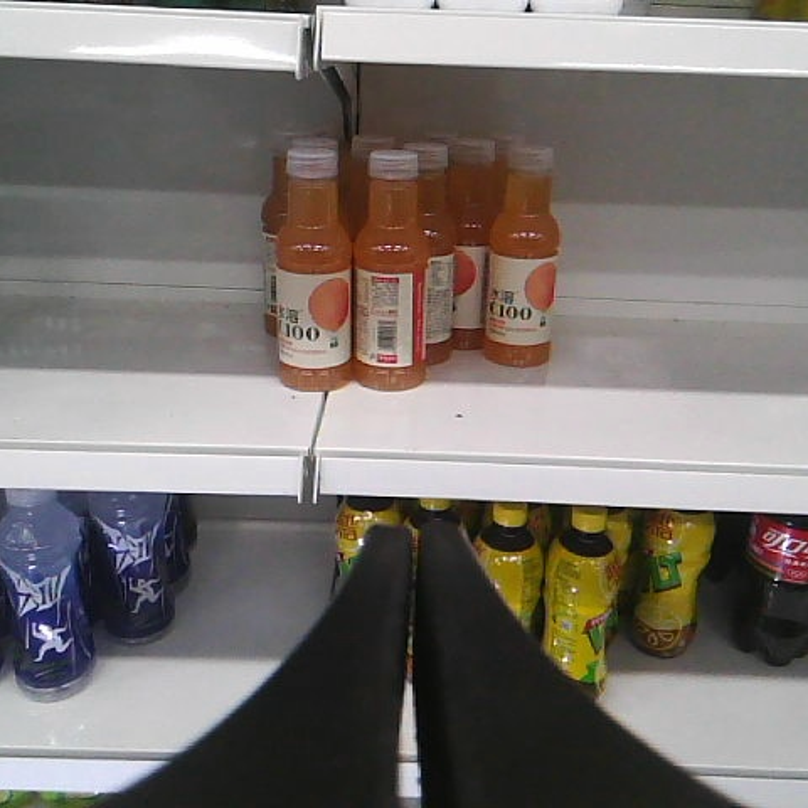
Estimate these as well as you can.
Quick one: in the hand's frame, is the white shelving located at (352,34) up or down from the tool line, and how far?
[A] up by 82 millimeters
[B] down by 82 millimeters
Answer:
A
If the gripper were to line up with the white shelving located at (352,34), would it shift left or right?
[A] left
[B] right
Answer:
A
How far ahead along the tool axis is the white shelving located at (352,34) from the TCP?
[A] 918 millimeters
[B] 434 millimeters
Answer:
B
